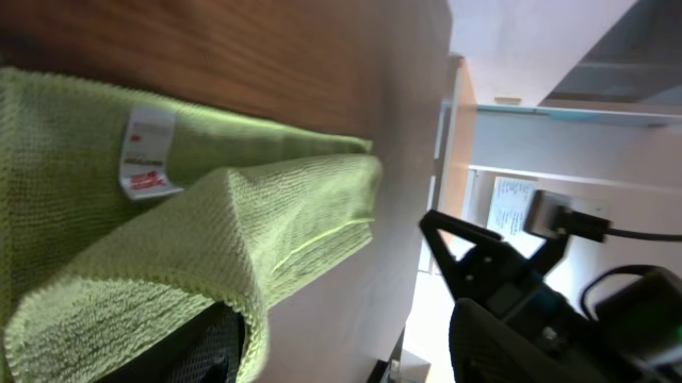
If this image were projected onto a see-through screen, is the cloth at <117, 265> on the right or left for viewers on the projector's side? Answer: Left.
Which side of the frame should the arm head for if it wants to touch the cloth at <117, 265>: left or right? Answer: Left.
